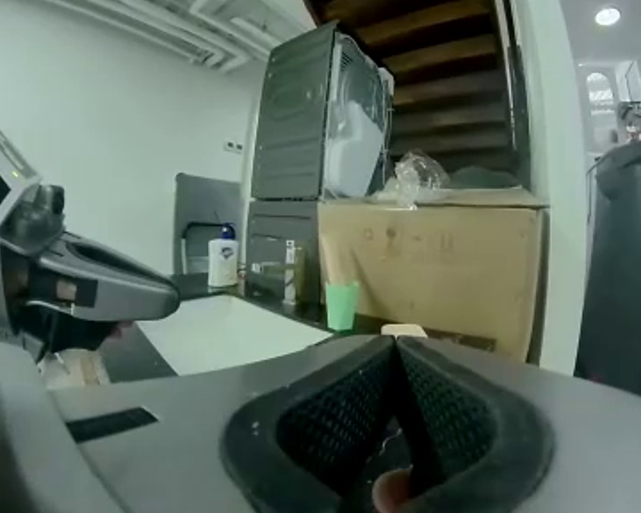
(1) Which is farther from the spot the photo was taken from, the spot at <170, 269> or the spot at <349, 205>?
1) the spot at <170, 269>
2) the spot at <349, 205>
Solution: 1
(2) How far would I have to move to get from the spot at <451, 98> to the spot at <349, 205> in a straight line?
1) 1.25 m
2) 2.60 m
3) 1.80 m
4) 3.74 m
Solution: 3
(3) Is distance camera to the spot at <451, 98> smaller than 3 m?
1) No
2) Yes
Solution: 2
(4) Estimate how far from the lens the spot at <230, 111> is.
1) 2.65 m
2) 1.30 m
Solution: 1
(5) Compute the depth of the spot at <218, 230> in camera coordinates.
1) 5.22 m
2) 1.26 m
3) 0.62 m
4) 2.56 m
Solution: 4
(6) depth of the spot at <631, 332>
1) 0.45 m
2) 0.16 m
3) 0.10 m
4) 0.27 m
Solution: 1
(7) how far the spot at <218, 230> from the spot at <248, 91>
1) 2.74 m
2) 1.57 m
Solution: 2
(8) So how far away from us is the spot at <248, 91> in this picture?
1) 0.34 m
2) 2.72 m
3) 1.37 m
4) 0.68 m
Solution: 2
